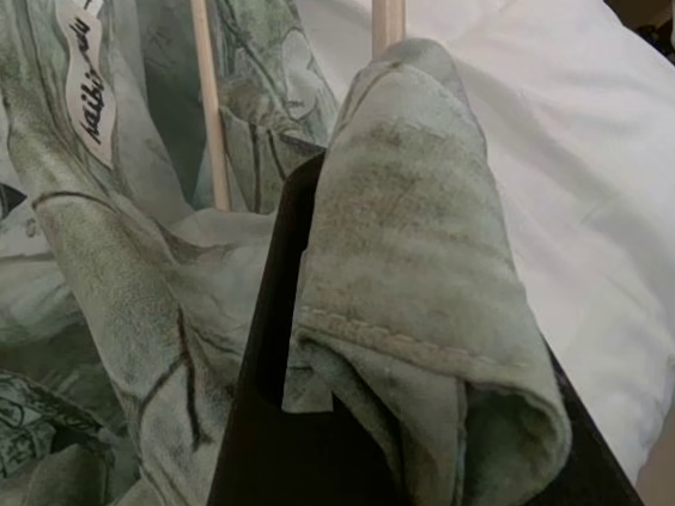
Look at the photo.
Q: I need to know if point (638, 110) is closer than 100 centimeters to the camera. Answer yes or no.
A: Yes.
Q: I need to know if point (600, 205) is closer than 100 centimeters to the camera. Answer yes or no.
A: Yes.
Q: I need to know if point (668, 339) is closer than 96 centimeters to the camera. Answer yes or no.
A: Yes.
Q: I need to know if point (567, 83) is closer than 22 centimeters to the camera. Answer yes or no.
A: No.
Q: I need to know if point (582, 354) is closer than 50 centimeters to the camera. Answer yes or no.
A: Yes.
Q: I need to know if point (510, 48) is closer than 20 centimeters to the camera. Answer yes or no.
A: No.
